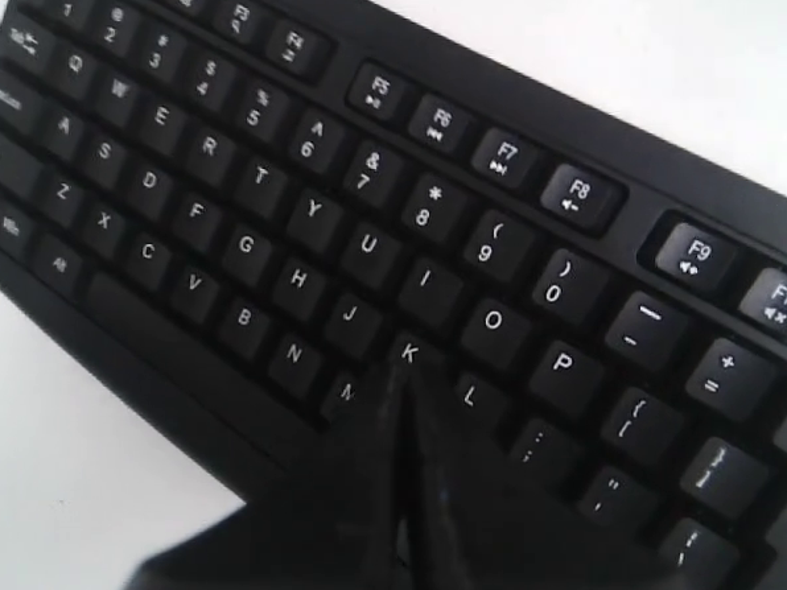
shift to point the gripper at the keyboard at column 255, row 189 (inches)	left: 1.6, up: 1.1
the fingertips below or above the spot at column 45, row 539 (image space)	above
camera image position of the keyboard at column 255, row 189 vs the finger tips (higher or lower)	higher
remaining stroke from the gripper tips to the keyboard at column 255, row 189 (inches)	3.1
